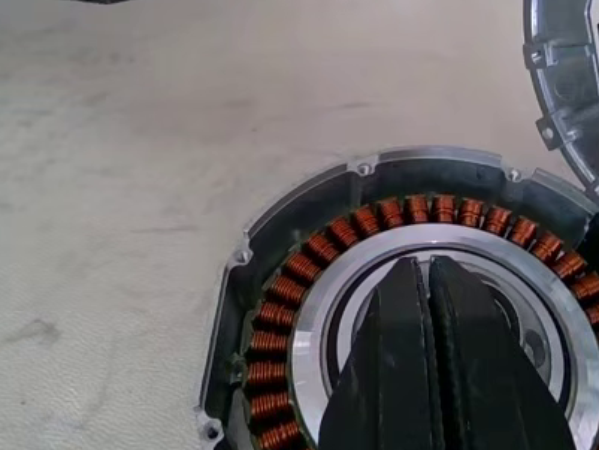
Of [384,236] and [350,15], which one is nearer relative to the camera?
[384,236]

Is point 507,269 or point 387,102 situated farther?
point 387,102

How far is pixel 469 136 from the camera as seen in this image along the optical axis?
16.7 cm

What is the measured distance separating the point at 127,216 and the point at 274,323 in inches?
2.39

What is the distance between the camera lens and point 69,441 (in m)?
0.124

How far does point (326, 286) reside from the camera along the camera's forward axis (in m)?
0.108

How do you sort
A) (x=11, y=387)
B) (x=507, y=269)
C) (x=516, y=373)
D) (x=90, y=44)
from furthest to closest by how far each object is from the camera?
(x=90, y=44)
(x=11, y=387)
(x=507, y=269)
(x=516, y=373)

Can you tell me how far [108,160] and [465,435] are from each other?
133 mm

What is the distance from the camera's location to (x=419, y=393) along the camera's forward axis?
0.216ft

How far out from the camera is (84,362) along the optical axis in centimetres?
13.3

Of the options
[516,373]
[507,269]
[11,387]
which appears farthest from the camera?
[11,387]

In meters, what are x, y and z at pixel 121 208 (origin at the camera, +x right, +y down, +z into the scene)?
(-0.045, -0.004, 0.157)

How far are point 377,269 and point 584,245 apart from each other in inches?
1.81

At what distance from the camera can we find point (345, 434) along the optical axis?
0.066m

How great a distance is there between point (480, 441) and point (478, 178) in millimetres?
78

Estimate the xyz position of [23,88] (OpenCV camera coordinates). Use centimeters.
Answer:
(-8.3, -4.1, 18.5)

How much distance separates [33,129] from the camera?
17.5cm

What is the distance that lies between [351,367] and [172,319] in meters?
0.074

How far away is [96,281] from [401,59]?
0.374 feet

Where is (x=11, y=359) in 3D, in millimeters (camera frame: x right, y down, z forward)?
(-62, 29, 135)

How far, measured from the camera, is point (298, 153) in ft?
0.544

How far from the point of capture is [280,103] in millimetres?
178

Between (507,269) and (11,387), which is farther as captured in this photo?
(11,387)
